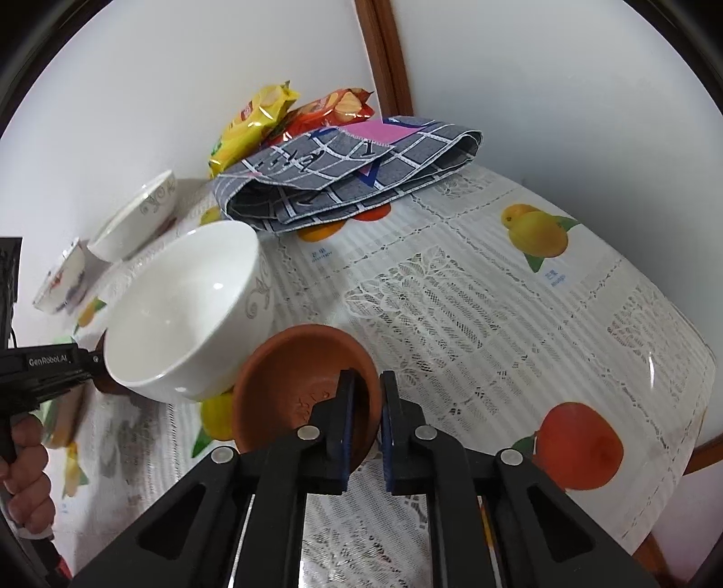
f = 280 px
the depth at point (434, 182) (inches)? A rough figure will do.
~9 in

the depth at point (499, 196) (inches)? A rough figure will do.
~9 in

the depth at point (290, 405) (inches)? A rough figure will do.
~5 in

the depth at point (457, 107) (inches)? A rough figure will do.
~15 in

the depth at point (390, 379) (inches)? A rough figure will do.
~4 in

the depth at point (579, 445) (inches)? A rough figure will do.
~4 in

